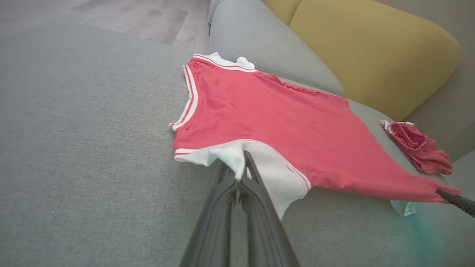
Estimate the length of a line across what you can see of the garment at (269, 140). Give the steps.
Physical size ≈ 36.7 cm
Edge pixels: (185, 107), (421, 201)
Size in the image = √((421 − 185)² + (201 − 107)²) = 254 px
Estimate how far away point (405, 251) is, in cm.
25.0
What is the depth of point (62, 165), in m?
0.17
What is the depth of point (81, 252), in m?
0.14
